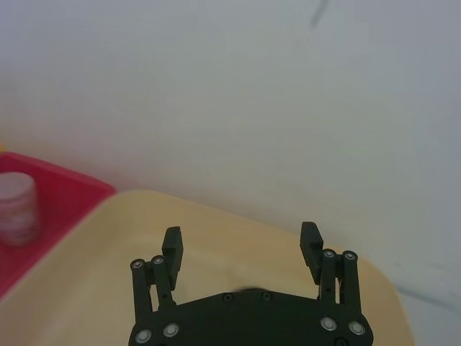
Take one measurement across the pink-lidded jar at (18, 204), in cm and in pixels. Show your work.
Actual size ≈ 8.9 cm
Endpoints: (18, 172), (18, 245)
Apparent size = 245 - 172 = 73 px
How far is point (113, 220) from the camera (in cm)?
35.4
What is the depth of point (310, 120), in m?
0.296
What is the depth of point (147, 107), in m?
0.366
